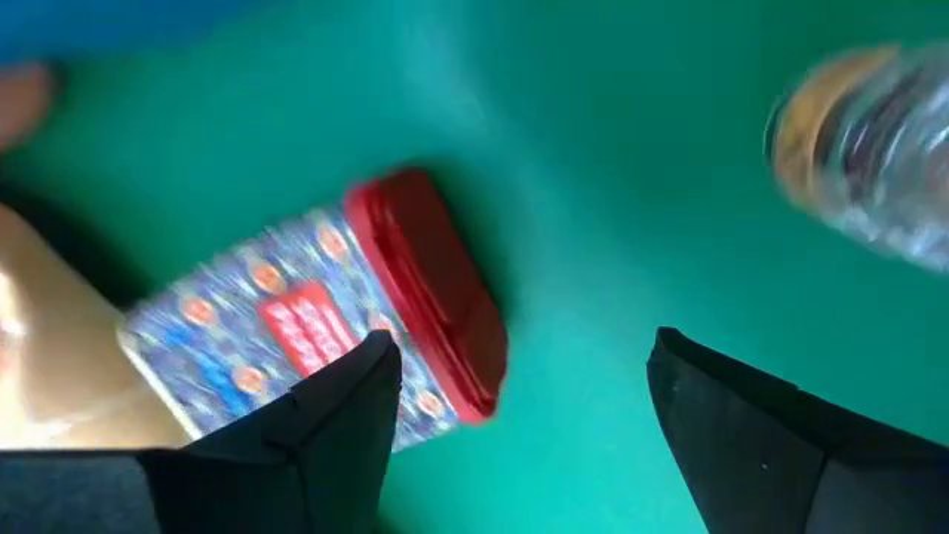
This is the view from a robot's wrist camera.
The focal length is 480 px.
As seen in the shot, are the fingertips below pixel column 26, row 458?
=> no
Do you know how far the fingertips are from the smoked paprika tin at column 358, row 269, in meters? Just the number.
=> 0.045
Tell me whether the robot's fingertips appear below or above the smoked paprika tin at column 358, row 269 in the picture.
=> below
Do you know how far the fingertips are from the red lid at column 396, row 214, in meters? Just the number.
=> 0.045
